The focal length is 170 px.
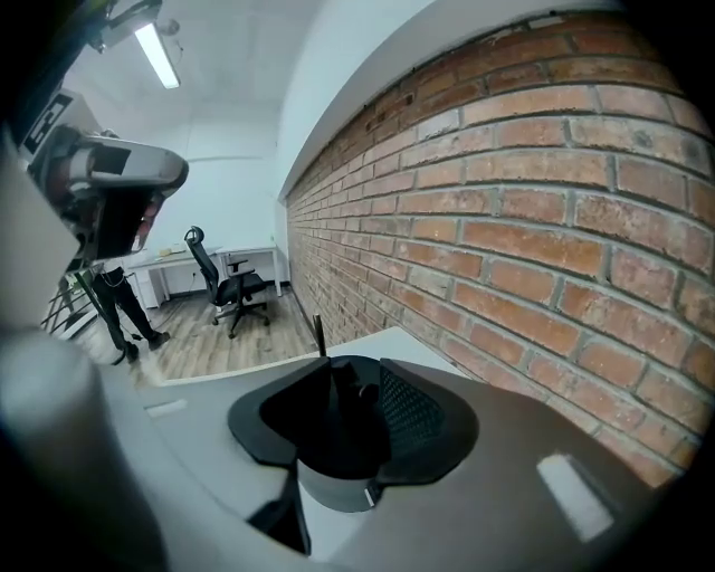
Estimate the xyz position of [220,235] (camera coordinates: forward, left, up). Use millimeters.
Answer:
(1913, 1917, 636)

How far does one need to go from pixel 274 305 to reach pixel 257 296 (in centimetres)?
40.7

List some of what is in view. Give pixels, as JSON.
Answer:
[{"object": "little dark knob", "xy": [364, 390]}]

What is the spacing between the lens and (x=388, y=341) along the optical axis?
0.386m

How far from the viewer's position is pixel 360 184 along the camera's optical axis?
0.526 metres

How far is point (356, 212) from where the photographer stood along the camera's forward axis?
56.8cm

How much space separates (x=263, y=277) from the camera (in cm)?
232.3

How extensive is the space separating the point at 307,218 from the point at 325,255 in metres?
0.459

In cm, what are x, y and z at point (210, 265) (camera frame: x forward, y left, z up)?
(124.3, 135.2, 13.9)

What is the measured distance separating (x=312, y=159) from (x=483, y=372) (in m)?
1.154

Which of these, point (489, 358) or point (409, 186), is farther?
point (409, 186)

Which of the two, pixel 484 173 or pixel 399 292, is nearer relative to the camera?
pixel 484 173

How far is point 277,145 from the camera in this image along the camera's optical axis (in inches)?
71.11

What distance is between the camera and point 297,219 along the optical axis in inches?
59.65

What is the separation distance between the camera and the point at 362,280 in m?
0.591

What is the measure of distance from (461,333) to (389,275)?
24.0cm

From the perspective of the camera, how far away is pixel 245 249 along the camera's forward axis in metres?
1.866
